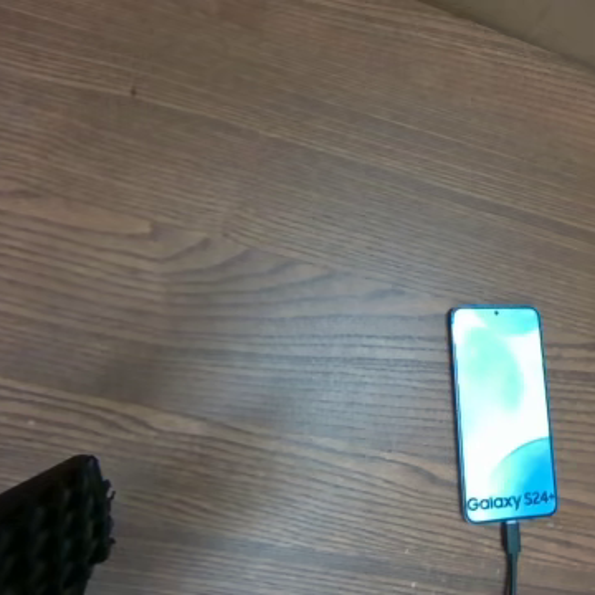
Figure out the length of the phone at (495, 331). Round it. 0.16 metres.
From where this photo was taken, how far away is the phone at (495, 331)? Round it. 0.41 metres.
